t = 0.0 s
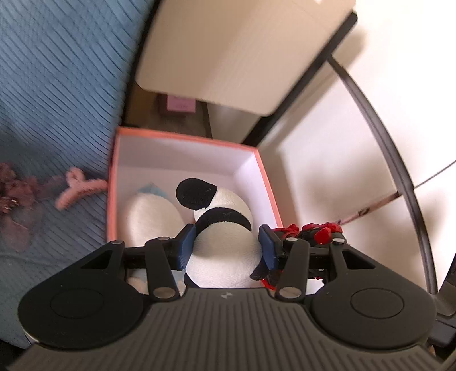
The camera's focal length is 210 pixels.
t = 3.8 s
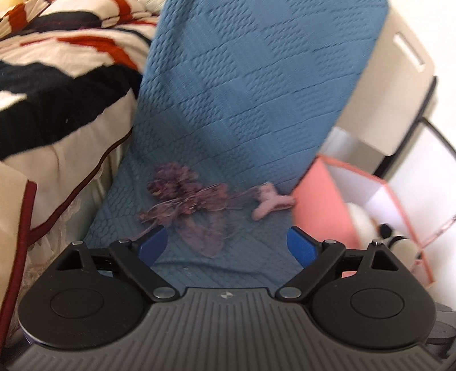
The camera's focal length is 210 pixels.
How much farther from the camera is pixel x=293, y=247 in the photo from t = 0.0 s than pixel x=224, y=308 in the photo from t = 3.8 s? 1.5 in
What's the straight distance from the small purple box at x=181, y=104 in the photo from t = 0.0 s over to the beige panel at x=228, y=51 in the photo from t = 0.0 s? 27.1 in
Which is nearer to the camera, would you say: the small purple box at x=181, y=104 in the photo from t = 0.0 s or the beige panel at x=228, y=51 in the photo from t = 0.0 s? the beige panel
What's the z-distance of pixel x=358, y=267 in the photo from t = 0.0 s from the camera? 3.0 in
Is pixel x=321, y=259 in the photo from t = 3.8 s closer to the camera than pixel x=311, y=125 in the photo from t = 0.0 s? yes
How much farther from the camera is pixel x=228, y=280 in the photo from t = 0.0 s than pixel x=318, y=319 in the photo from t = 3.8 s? 3.0 in
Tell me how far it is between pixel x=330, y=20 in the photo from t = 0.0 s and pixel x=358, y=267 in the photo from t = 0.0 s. 17.2 in
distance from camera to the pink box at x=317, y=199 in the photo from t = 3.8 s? 16.2 in
